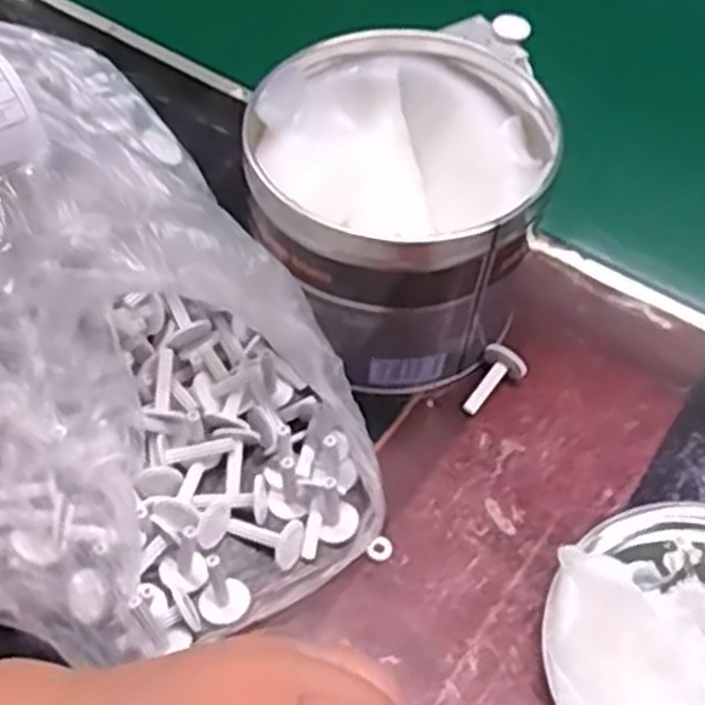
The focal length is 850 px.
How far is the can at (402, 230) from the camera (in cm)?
38.6
